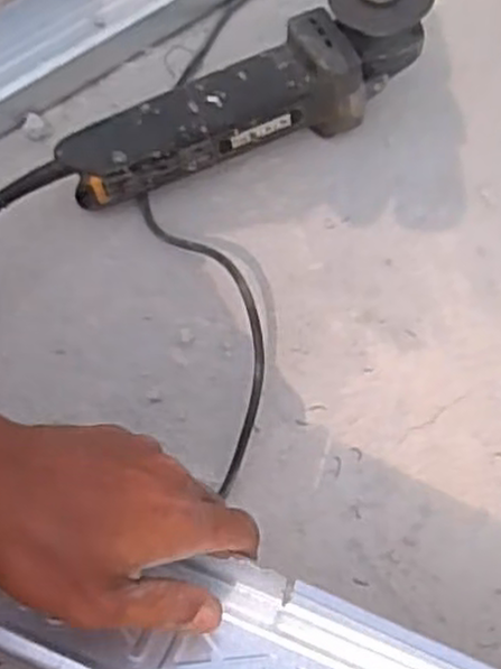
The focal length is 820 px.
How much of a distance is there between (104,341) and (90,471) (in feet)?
0.848

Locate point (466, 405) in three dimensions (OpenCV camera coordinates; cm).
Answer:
(14.1, 4.7, 52.2)

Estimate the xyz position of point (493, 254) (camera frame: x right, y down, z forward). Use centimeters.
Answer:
(17.5, -5.6, 58.2)

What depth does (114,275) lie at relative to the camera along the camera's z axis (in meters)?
0.592

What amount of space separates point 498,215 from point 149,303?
259 millimetres

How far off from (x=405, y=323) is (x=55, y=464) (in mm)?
309

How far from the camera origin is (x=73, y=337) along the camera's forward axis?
1.879ft

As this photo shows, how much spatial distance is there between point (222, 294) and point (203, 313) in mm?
19

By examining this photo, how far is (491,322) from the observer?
1.820 feet

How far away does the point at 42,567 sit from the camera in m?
0.313

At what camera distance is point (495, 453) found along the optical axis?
505mm

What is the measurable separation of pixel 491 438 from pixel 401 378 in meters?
0.070

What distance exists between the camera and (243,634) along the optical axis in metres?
0.367

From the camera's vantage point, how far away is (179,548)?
333mm

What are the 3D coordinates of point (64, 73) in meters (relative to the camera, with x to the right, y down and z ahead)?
(-0.141, -0.199, 0.669)

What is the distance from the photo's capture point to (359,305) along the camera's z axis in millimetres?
569

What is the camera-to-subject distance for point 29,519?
30.9 centimetres

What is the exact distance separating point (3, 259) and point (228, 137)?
18.0 cm
